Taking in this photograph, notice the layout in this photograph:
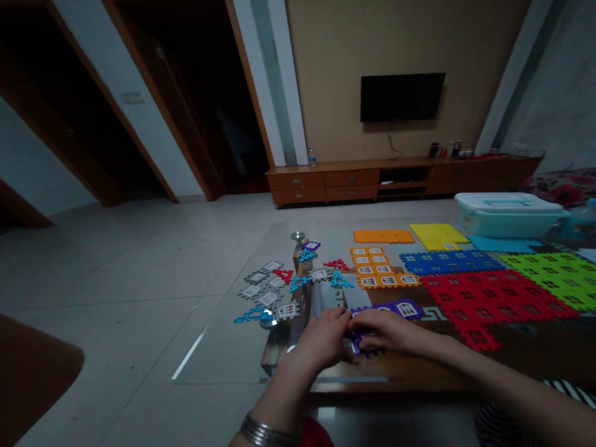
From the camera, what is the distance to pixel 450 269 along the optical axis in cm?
45.2

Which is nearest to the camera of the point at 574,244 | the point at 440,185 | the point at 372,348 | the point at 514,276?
the point at 372,348

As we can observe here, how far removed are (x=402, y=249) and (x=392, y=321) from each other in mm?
342

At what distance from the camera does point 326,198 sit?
1.989 m

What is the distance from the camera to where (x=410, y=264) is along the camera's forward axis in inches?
19.62

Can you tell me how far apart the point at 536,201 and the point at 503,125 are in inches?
82.76

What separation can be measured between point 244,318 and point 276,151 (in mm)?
1997

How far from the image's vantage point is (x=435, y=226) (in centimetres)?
65.6

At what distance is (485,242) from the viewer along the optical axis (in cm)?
53.7

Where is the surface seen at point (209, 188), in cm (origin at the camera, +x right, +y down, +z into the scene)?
(-107.9, -58.0, 266.4)

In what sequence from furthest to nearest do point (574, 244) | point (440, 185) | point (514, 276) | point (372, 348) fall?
point (440, 185) → point (574, 244) → point (514, 276) → point (372, 348)

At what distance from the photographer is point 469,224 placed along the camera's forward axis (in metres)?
0.590

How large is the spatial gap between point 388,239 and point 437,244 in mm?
150

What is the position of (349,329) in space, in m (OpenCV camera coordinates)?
(0.089, 0.238, 0.327)

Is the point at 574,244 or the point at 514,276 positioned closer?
the point at 514,276

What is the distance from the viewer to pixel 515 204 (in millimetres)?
524

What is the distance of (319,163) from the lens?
2.058 meters

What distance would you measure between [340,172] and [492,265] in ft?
5.170

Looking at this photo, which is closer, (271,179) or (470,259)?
(470,259)

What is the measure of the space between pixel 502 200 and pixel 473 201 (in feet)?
0.317

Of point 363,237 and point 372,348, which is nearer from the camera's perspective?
point 372,348

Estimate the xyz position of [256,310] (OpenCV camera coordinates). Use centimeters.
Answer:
(-8.5, 24.7, 45.1)

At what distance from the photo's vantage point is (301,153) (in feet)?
6.476
